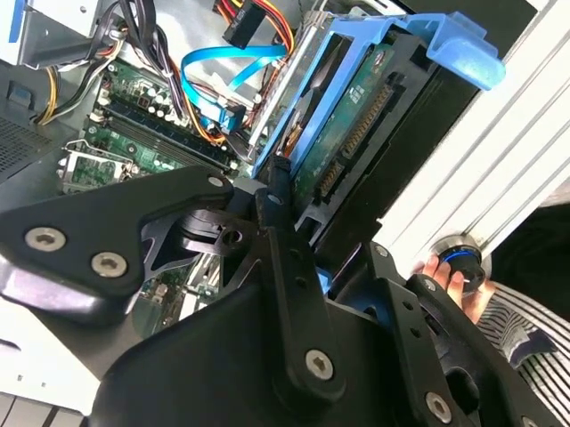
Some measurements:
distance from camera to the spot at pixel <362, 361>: 8 centimetres
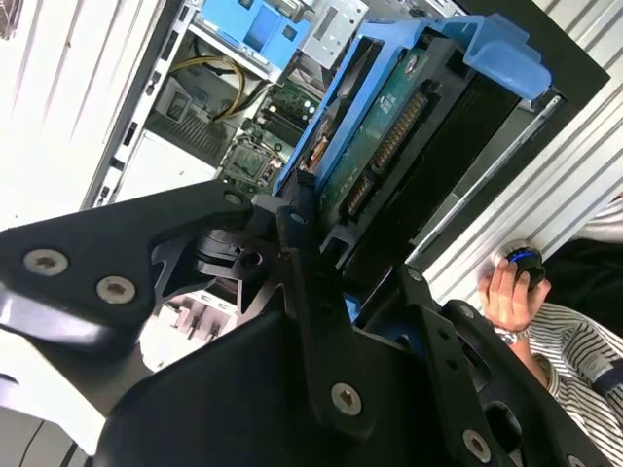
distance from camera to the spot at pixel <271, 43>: 33 centimetres
